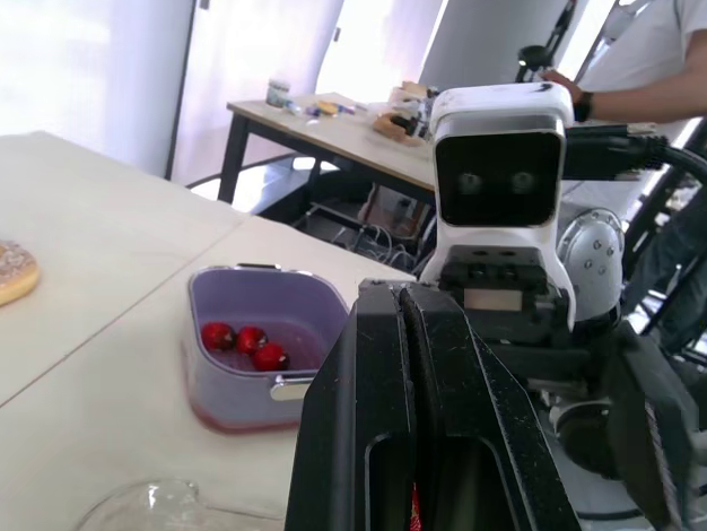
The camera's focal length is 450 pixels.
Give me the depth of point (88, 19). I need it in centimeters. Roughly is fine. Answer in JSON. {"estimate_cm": 87}
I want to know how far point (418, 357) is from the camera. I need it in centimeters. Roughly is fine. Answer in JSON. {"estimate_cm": 7}
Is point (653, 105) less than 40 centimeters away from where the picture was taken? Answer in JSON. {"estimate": false}
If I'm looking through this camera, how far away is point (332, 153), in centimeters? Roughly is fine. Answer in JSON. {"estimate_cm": 128}
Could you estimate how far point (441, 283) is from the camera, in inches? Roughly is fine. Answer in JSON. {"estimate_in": 6}
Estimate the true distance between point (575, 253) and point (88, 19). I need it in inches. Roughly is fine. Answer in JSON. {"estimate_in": 40}
